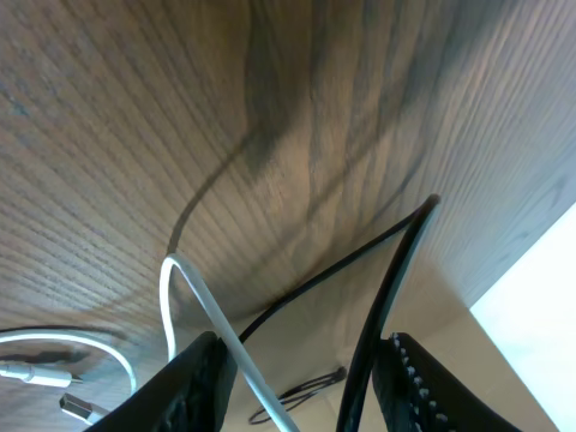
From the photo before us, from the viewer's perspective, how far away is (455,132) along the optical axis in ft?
0.546

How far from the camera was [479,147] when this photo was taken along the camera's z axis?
190 mm

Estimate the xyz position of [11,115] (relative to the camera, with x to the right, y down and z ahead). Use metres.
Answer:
(-0.052, -0.019, 0.076)

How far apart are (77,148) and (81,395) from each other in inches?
6.61

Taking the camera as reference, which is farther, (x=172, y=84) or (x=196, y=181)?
(x=196, y=181)

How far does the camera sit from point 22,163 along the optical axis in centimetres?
8.5

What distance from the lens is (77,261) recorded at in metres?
0.119

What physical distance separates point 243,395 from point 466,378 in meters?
0.672

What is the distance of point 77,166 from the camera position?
0.092 metres

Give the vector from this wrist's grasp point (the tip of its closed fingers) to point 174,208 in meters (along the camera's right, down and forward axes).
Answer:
(-0.038, -0.036, 0.024)

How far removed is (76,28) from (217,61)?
28 millimetres

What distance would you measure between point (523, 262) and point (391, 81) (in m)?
0.643

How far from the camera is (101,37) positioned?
0.237 ft

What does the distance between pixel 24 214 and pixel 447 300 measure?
612 mm

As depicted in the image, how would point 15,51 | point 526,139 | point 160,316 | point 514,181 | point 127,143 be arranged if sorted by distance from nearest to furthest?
point 15,51 → point 127,143 → point 160,316 → point 526,139 → point 514,181

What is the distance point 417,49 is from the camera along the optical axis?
113 millimetres

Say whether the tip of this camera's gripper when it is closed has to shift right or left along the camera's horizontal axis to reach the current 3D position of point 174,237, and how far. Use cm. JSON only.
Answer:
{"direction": "left", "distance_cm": 4.1}

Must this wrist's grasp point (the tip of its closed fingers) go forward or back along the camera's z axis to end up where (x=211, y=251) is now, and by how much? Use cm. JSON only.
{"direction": "forward", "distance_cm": 5.5}

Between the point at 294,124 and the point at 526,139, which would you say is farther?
the point at 526,139

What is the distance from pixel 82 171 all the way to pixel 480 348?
3.282 feet

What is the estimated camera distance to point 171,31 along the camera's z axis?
77 millimetres

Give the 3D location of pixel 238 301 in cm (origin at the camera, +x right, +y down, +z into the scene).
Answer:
(-2.5, 4.4, 20.3)

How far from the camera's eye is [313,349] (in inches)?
15.68

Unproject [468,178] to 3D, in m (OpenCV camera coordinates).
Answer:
(0.104, -0.022, 0.219)

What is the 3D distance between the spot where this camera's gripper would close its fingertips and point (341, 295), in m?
0.196

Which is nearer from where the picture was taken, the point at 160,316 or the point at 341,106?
the point at 341,106

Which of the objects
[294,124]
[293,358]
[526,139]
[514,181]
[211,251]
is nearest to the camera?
[294,124]
